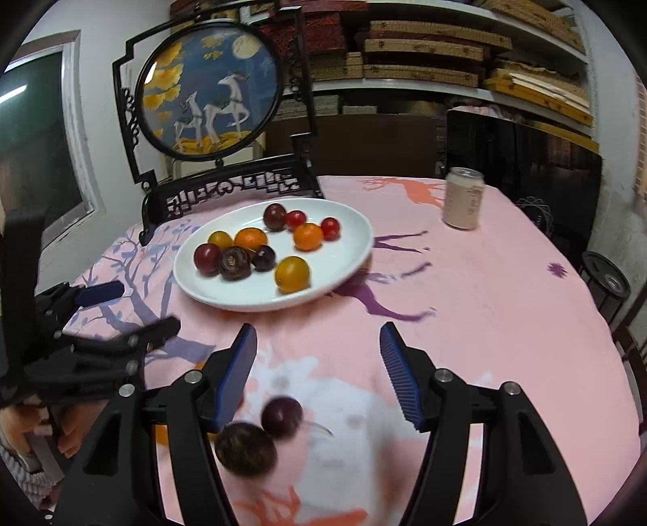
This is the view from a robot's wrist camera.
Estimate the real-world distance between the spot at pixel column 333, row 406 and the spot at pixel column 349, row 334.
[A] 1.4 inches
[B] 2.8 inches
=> [B]
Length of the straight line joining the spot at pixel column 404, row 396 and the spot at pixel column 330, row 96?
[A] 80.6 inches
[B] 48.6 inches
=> [B]
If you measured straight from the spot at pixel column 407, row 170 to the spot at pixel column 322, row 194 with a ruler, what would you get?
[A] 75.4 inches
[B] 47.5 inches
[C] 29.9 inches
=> [C]
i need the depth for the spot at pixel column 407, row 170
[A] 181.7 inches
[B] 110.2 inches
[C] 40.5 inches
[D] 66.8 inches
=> [C]
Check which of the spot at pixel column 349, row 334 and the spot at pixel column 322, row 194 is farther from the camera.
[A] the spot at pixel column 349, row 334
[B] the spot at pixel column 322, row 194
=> [B]
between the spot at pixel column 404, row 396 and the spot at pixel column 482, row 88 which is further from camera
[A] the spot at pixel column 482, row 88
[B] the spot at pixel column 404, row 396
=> [A]
